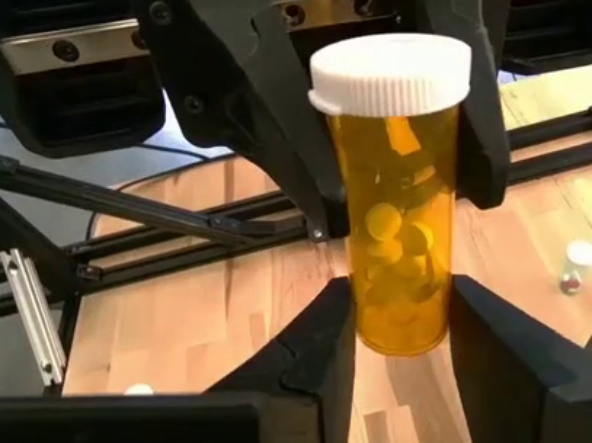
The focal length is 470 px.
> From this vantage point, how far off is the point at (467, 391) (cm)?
Roughly 8.5 cm.
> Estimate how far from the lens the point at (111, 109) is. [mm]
Looks like 145 mm.
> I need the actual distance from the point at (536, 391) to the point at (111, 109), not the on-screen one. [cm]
My estimate is 13.3 cm.
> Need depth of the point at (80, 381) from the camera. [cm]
54.1 cm, roughly.
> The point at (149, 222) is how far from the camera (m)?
Around 0.530 m.
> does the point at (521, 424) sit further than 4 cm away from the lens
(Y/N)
Y.
